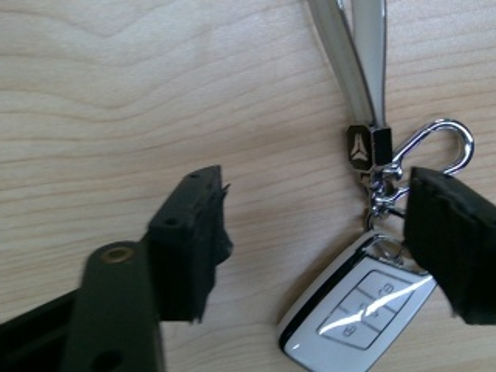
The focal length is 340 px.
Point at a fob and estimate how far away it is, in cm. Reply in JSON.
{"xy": [358, 306], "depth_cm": 13.1}
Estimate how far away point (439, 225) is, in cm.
8.5
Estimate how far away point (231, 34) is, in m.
0.120
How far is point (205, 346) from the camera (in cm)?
14.6
